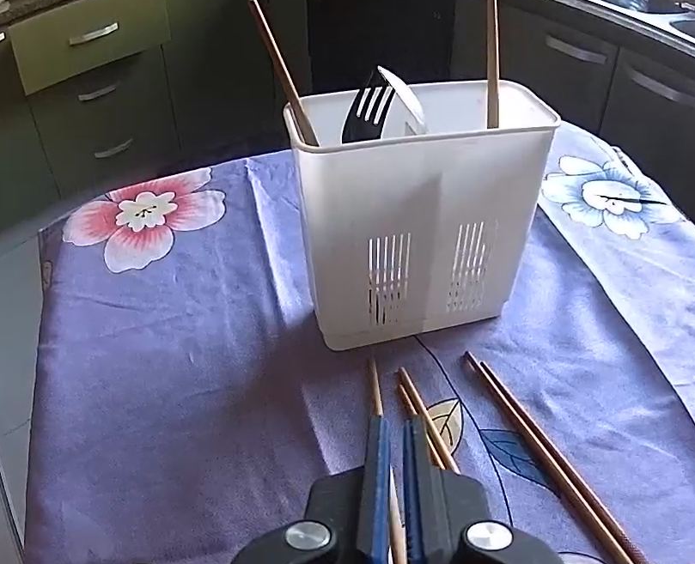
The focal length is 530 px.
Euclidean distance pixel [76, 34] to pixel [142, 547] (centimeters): 147.6
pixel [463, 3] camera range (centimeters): 99.2
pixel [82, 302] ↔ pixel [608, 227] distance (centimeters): 46.9
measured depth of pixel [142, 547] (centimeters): 25.6
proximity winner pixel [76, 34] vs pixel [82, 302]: pixel [82, 302]
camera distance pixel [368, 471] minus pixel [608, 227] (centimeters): -34.9
